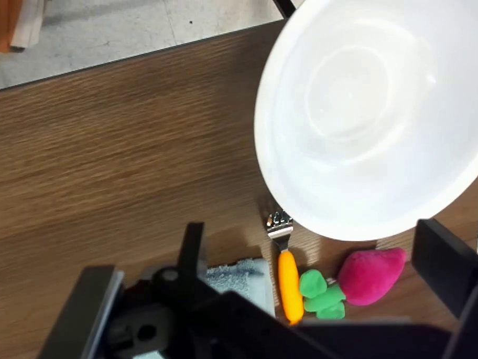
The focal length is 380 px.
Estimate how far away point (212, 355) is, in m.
0.096
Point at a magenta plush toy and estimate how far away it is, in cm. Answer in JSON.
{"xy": [371, 269], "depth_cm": 37.6}
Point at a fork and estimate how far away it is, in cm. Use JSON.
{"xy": [278, 222], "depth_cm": 36.2}
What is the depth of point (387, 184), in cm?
31.8
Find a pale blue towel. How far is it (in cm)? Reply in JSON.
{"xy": [243, 277], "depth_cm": 36.5}
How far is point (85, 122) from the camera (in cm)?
28.5
